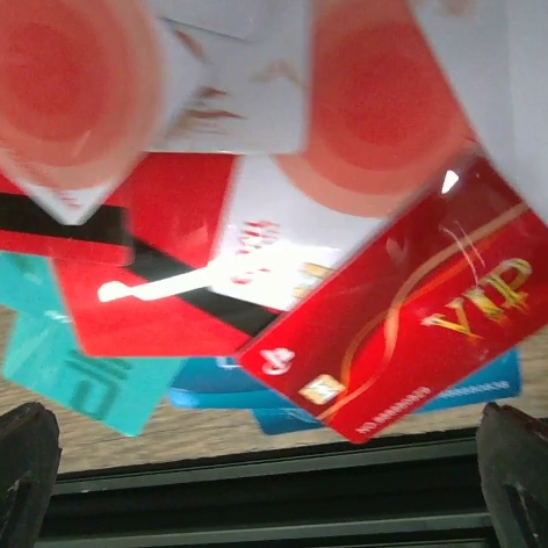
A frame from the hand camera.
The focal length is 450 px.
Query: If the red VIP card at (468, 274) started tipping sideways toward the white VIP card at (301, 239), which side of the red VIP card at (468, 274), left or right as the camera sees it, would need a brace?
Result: Left.
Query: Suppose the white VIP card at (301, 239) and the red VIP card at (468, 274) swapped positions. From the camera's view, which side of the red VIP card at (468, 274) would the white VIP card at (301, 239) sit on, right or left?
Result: Right.
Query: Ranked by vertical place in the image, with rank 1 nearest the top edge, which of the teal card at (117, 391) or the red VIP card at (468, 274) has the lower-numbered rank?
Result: The red VIP card.
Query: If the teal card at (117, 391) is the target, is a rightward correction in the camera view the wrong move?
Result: Yes.
